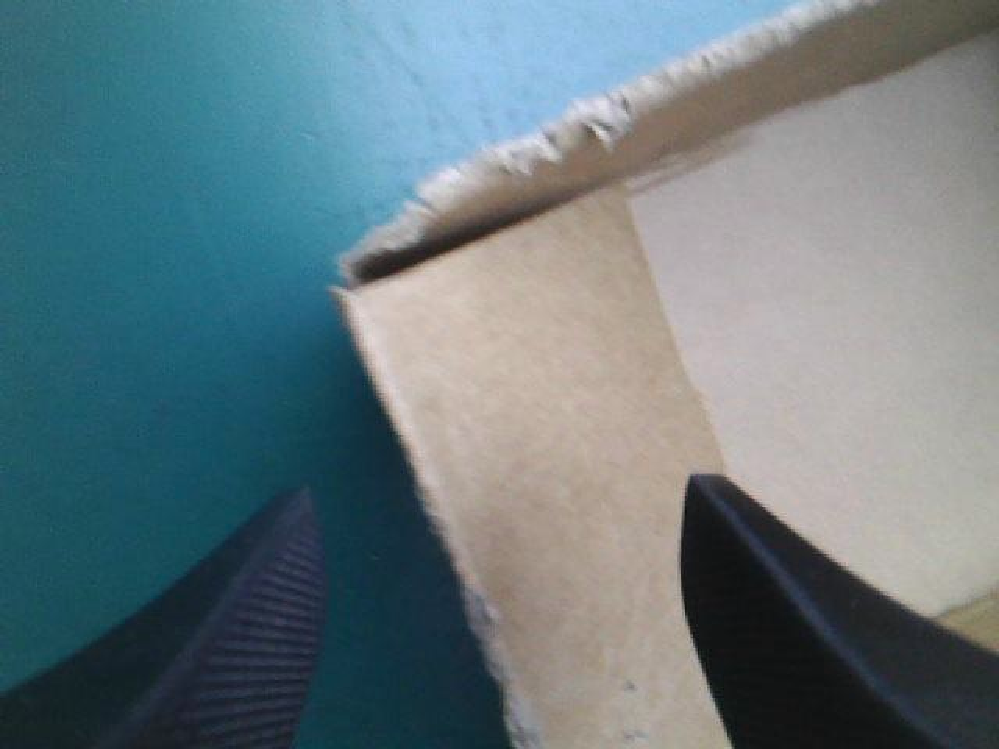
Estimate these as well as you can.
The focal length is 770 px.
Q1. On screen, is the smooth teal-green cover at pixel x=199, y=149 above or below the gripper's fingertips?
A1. above

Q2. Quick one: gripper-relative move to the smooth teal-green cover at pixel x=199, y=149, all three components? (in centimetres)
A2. left 8.5 centimetres; up 4.3 centimetres; forward 12.8 centimetres

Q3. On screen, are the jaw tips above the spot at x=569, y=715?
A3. yes

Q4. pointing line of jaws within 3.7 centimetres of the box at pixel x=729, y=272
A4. no

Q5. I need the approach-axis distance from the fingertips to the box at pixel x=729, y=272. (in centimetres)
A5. 13.0 centimetres

